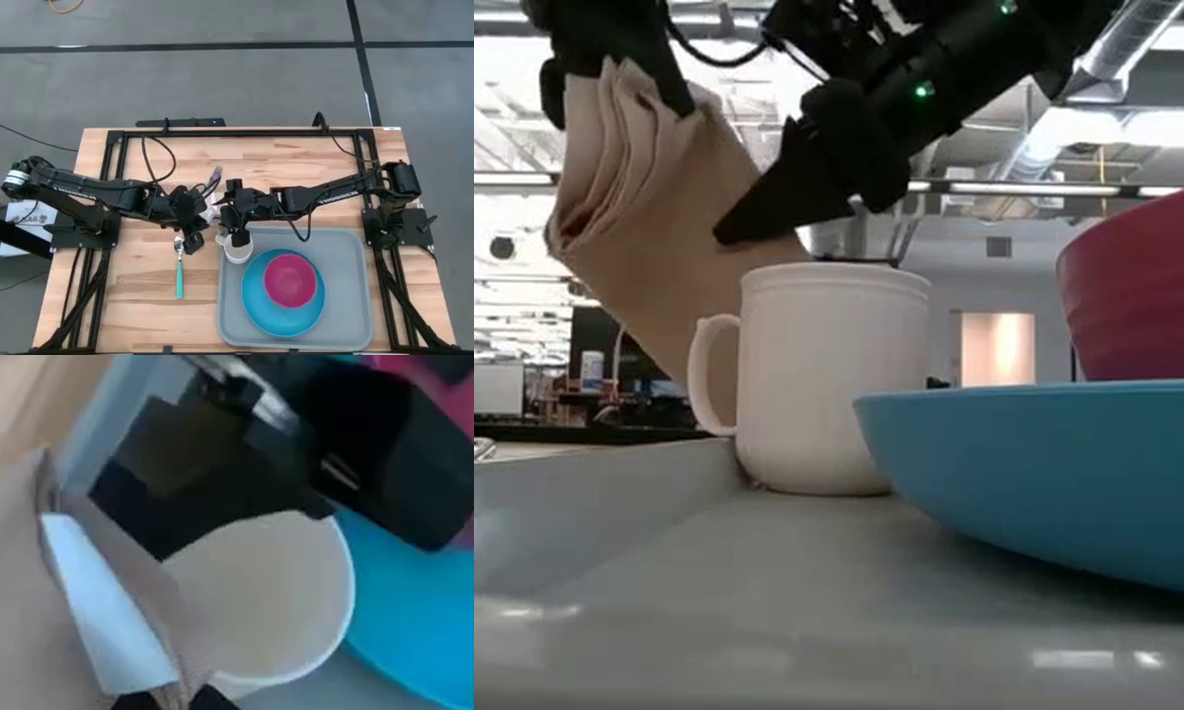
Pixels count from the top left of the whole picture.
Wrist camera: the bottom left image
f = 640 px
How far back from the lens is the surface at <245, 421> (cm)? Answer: 14.8 cm.
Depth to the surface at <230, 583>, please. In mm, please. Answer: 264 mm.
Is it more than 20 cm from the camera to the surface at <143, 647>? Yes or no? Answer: No.
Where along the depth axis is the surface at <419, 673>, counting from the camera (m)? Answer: 0.334 m.
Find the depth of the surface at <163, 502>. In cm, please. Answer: 14.8 cm.
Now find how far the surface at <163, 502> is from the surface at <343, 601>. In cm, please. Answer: 11.5 cm.
